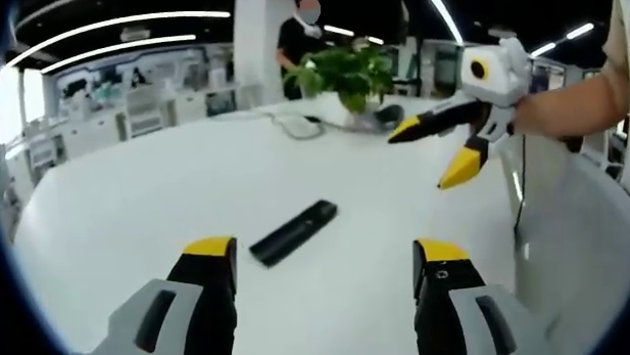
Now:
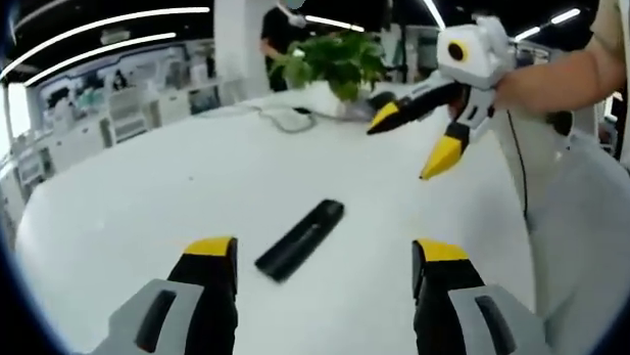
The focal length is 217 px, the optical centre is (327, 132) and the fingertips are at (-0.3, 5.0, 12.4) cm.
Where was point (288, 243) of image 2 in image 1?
[283, 235]
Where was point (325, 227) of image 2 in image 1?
[317, 224]
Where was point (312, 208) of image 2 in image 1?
[309, 206]
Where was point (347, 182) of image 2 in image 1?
[350, 190]
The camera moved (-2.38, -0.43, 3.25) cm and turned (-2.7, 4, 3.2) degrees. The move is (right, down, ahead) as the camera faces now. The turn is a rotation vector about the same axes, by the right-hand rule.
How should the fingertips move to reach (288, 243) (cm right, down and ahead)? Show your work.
In image 1: (283, 235)
Lens distortion: too large to triangulate
Depth by eye ≈ 22.8 cm
Right of the camera ≈ -4.5 cm
Down from the camera ≈ 13.1 cm
Offset = (right, down, depth) - fingertips = (-4.5, 13.1, 22.8) - (-0.3, 5.0, 12.4) = (-4.2, 8.1, 10.4) cm
Would closing now pinch that exact spot? no
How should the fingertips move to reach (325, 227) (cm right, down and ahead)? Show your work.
In image 1: (317, 224)
Lens distortion: small
Without the rotation = (317, 224) rotated by (2.7, -4, -3.2) degrees = (307, 213)
Disparity in x = 307 - 325 = -18 px
Pixels from centre = 307 - 327 = -20 px
Depth = (focal length · move right - pixels from centre · move ahead) / disparity = (217 · (-2.38) - (-20) · 3.25) / (-18) = (-516.46 - (-65)) / (-18) = -451.46 / (-18) = 25.1 cm
Right of the camera ≈ -0.3 cm
Down from the camera ≈ 11.8 cm
Offset = (right, down, depth) - fingertips = (-0.3, 11.8, 25.1) - (-0.3, 5.0, 12.4) = (0.0, 6.8, 12.7) cm
Would closing now pinch that exact spot? no
